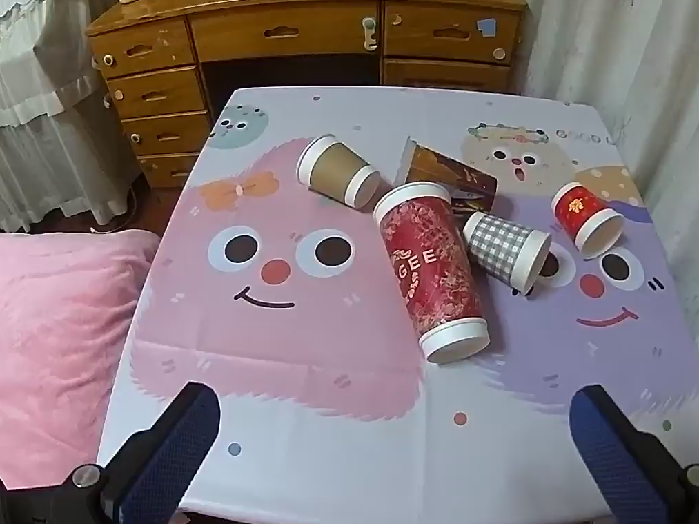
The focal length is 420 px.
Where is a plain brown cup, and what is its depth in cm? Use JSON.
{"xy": [338, 171], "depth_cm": 52.7}
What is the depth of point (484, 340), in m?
0.404
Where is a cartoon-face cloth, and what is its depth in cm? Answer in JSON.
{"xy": [297, 444], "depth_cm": 37.4}
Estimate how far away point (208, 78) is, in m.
1.191
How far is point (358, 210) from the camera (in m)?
0.560
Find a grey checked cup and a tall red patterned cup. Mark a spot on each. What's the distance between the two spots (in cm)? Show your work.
Grey checked cup: at (508, 250), depth ≈ 45.1 cm
Tall red patterned cup: at (432, 270), depth ≈ 41.1 cm
Offset in the image plane ≈ 8.9 cm
Depth offset = 45.1 - 41.1 = 4.0 cm
Distance = sqrt(offset in the image plane^2 + depth offset^2) = sqrt(8.9^2 + 4.0^2) = 9.8 cm
